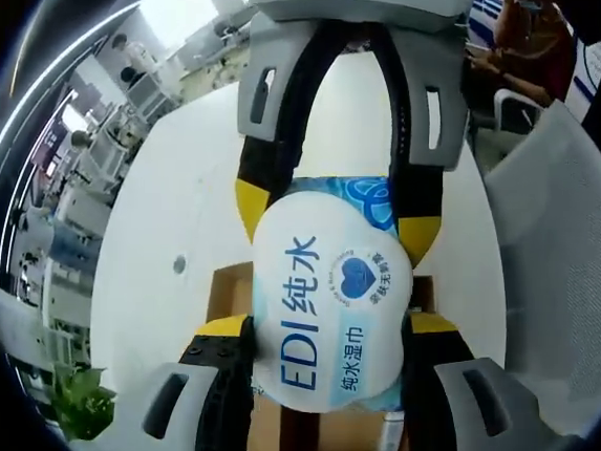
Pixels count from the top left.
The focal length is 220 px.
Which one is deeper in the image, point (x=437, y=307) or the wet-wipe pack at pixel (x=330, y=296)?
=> point (x=437, y=307)
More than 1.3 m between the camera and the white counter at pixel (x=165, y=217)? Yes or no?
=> no
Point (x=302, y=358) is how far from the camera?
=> about 0.089 m
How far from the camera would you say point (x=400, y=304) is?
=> about 0.083 m
